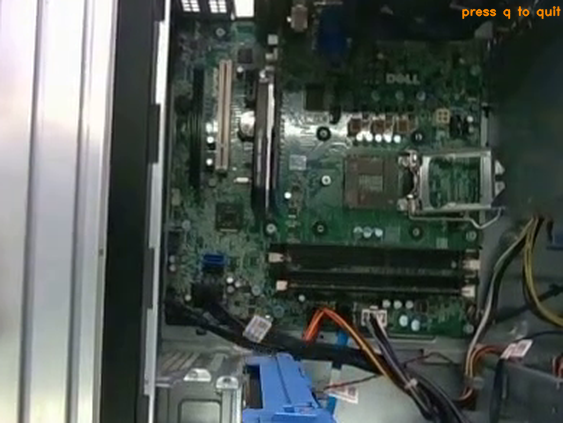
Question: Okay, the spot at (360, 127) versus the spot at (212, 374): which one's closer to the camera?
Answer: spot at (212, 374)

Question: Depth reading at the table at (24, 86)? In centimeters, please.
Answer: 47.8

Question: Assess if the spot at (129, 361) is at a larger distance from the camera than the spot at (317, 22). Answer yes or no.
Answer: No

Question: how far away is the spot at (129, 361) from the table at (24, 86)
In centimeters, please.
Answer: 30.0

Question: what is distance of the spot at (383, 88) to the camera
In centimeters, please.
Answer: 46.7

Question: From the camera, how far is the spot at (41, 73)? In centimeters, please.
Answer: 48.0

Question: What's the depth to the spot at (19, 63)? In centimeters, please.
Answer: 48.0

